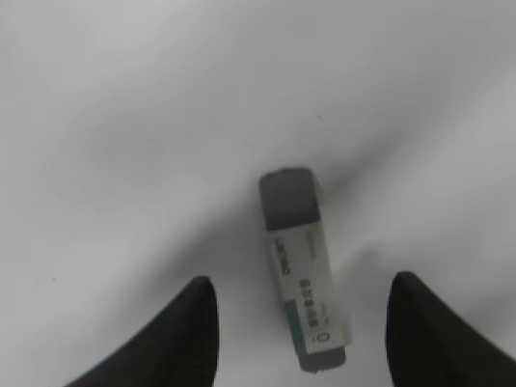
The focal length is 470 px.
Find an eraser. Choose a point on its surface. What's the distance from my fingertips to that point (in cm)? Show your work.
Where the fingertips would meet: pixel (306, 313), depth ≈ 12.1 cm
Eraser: pixel (296, 240), depth ≈ 12.9 cm
Forward = object depth − fingertip depth = 12.9 − 12.1 = 0.8 cm
Right of the fingertips ≈ -0.3 cm
Down from the fingertips ≈ -1.8 cm
Total distance = √(forward² + right² + down²) = √(0.8² + (-0.3)² + (-1.8)²) = 2.0 cm
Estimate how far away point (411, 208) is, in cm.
13.9
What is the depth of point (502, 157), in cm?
13.5
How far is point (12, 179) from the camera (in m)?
0.125
